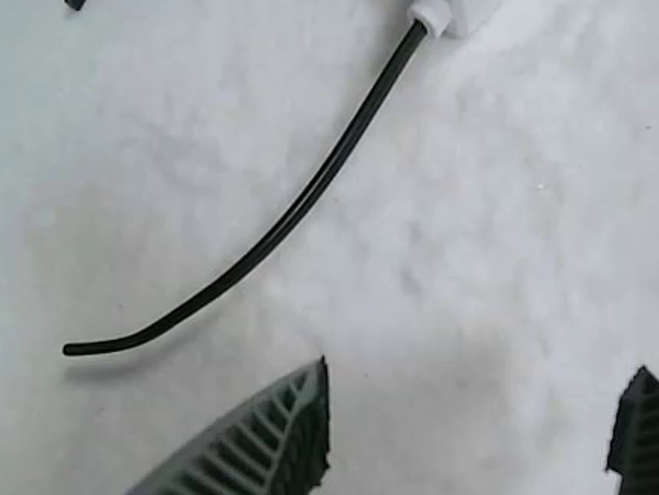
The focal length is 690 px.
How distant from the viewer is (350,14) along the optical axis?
182 millimetres

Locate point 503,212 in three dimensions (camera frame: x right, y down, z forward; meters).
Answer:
(0.040, -0.008, 0.158)

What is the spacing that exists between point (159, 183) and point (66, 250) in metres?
0.03

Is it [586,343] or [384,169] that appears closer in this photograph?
[586,343]

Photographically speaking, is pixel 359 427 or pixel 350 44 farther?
pixel 350 44

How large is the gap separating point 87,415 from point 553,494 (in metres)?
0.11

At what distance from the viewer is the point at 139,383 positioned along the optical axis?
6.68 inches

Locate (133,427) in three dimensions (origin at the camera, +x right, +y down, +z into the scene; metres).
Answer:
(-0.047, 0.043, 0.167)

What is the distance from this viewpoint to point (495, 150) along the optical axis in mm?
162

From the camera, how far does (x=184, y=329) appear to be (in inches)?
6.70

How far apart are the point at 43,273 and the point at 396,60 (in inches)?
4.16

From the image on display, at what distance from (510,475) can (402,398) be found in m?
0.03

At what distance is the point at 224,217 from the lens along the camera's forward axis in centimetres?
17.5

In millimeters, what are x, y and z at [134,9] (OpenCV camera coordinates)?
(-55, -67, 199)

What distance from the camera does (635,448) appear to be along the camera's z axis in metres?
0.10

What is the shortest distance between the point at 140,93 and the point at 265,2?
42 mm

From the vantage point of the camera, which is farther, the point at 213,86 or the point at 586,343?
the point at 213,86

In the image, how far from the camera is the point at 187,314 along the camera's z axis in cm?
16.5

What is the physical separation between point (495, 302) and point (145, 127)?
4.06 inches

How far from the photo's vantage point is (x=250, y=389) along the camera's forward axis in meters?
0.16

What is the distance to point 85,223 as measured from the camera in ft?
0.61
